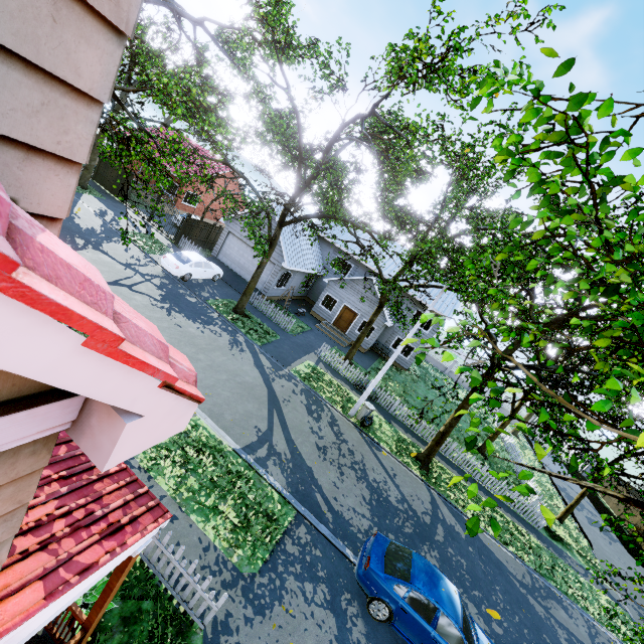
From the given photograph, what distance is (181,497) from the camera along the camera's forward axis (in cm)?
821

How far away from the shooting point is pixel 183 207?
32.6m

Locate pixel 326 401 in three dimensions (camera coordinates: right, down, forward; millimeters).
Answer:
(241, 4251, 17109)

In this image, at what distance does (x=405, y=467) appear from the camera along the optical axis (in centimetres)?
1588

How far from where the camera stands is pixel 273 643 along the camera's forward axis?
6641 mm

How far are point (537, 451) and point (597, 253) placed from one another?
840 cm

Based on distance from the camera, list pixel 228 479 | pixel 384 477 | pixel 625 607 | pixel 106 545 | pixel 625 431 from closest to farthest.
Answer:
pixel 625 431 → pixel 106 545 → pixel 228 479 → pixel 384 477 → pixel 625 607

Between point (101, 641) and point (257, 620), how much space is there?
115 inches

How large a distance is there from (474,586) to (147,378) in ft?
49.2

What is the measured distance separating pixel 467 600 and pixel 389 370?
17665mm

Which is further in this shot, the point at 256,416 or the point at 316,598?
the point at 256,416

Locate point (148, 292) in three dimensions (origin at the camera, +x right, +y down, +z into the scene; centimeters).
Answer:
(-893, -153, 1656)

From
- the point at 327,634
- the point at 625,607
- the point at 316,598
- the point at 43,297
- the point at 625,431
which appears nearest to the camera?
the point at 43,297

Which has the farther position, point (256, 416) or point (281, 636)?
point (256, 416)

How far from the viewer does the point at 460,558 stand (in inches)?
484

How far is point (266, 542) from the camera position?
27.8 feet

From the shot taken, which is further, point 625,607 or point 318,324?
point 318,324

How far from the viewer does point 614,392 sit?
3072mm

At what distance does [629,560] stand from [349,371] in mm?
22663

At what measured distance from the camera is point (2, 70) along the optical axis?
994 millimetres

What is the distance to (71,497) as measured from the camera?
3.50 meters

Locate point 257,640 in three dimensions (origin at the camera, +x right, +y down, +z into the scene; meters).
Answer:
(-1.32, 6.46, 6.54)

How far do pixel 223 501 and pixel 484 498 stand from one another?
15087 mm
